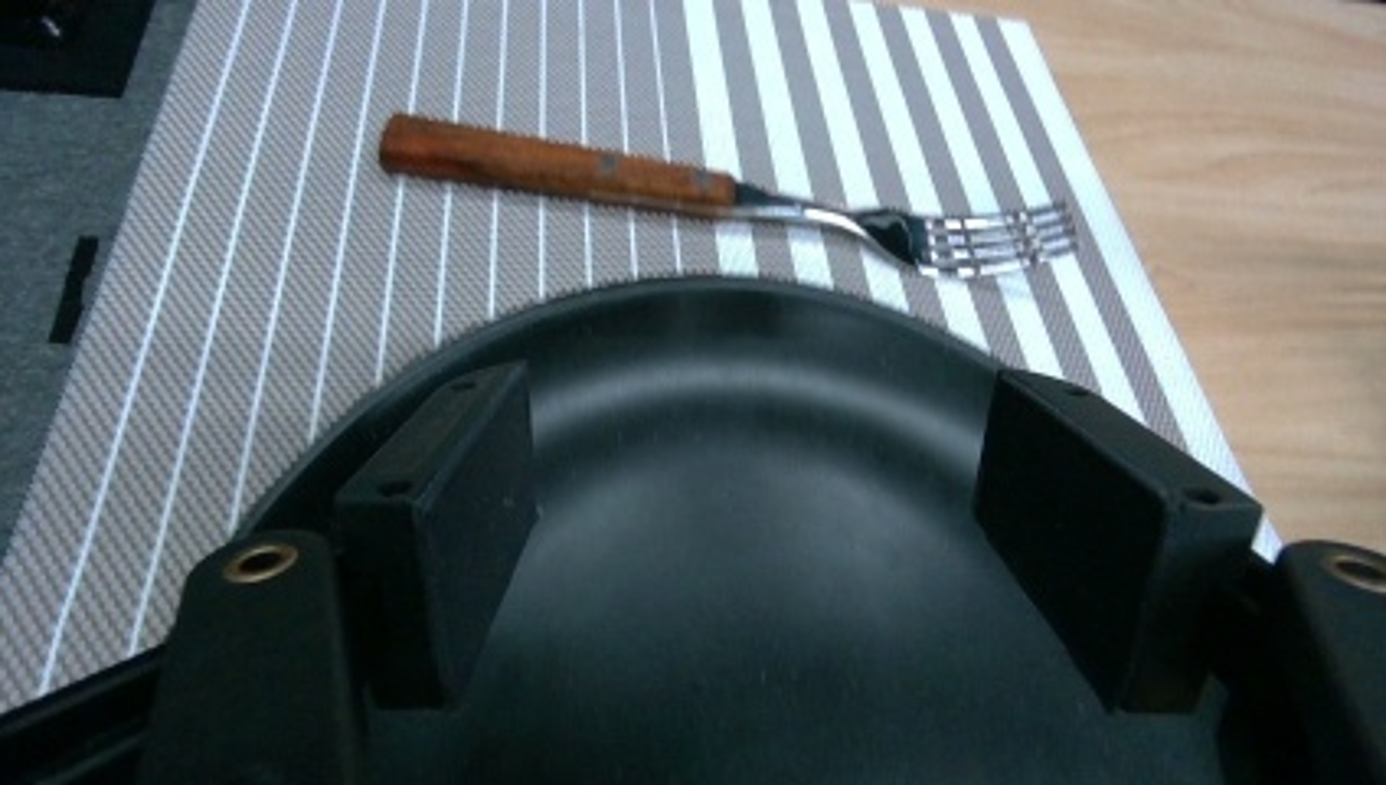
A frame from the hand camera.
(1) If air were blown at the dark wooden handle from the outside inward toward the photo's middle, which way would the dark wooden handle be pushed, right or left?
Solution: right
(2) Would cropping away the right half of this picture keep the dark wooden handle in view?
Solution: yes
